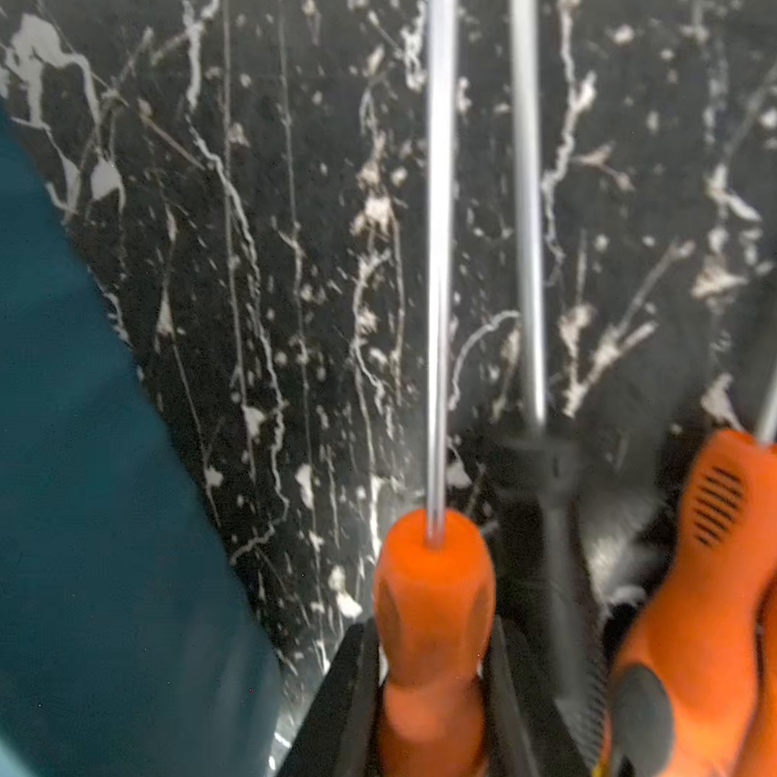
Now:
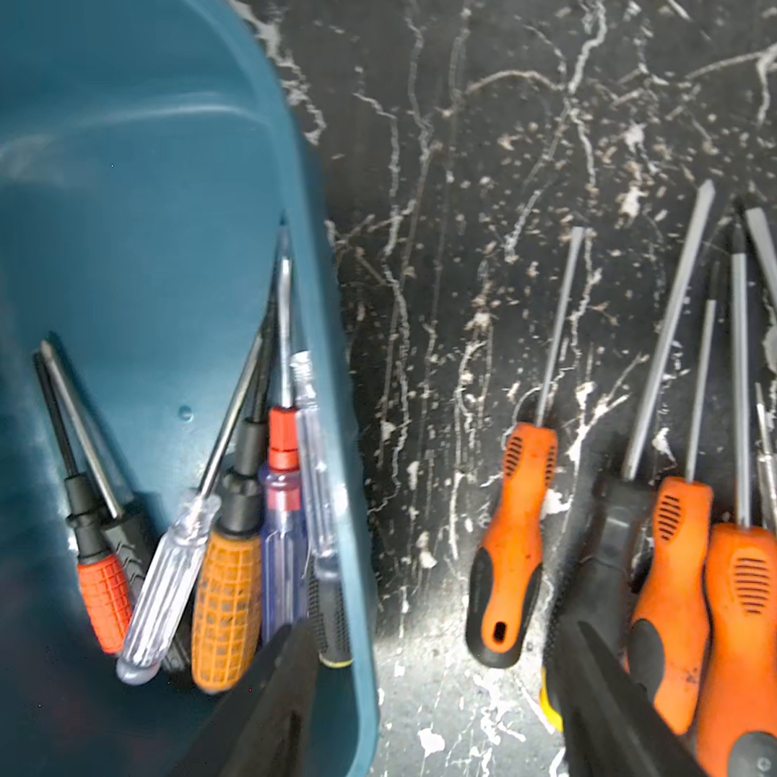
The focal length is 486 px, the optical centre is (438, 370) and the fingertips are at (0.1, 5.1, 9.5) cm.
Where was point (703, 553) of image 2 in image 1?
[772, 571]
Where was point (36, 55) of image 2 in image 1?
out of view
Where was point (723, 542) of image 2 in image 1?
out of view
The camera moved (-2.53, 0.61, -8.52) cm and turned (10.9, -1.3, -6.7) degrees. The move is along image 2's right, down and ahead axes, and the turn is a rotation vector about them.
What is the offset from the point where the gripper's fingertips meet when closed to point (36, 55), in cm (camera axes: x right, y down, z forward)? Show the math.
Match in image 1: out of view, so can't triangulate
Depth by eye ≈ 15.8 cm
Right of the camera ≈ -13.1 cm
Down from the camera ≈ -9.6 cm
From the fingertips = (right, down, depth) - fingertips = (-13.1, -9.6, 15.8) - (0.1, 5.1, 9.5) = (-13.2, -14.7, 6.3) cm
Between the fingers? no
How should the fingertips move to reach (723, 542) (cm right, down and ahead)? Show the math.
Match in image 1: out of view, so can't triangulate
Depth by eye ≈ 16.0 cm
Right of the camera ≈ 9.4 cm
Down from the camera ≈ 5.3 cm
From the fingertips = (right, down, depth) - fingertips = (9.4, 5.3, 16.0) - (0.1, 5.1, 9.5) = (9.3, 0.2, 6.5) cm
Between the fingers? no
